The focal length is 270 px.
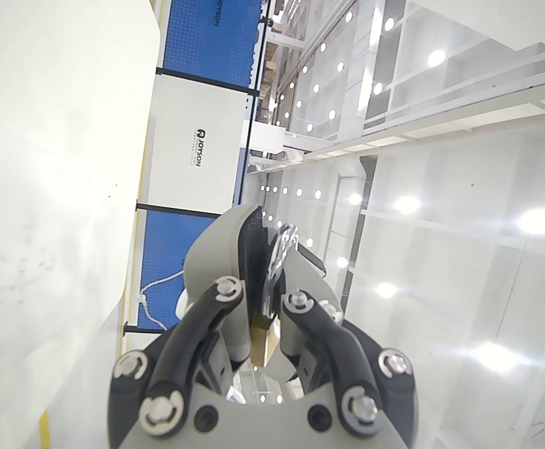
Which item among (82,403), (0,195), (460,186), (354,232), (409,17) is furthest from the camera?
(354,232)

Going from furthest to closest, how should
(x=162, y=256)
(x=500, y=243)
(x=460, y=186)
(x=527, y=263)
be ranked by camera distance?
(x=460, y=186), (x=500, y=243), (x=527, y=263), (x=162, y=256)

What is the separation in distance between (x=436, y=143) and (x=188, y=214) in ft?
20.908

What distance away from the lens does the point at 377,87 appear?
25.961 ft

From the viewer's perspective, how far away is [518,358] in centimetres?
466.7

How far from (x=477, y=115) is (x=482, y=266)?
9.814 ft

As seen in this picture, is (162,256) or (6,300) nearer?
(6,300)

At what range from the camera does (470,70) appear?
5.295 metres

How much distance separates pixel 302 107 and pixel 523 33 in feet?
26.132

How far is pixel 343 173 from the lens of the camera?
936.8 cm

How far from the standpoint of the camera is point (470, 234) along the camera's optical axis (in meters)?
5.705

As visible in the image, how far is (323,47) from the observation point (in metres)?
9.630

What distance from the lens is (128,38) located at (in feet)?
1.259

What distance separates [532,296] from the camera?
14.981ft

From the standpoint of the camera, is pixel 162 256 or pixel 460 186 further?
pixel 460 186

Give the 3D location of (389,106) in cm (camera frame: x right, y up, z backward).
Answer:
(319.2, 323.1, -735.3)

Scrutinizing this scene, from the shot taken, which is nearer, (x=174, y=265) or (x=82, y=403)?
(x=82, y=403)

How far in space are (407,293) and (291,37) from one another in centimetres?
967.4

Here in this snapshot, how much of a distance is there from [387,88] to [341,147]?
2041 mm

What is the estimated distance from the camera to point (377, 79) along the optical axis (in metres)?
7.836

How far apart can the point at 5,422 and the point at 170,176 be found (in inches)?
117.38

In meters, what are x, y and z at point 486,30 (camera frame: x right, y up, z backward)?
(2.726, 2.488, -3.264)

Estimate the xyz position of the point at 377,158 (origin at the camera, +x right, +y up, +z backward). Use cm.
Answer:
(327.1, 205.1, -841.3)
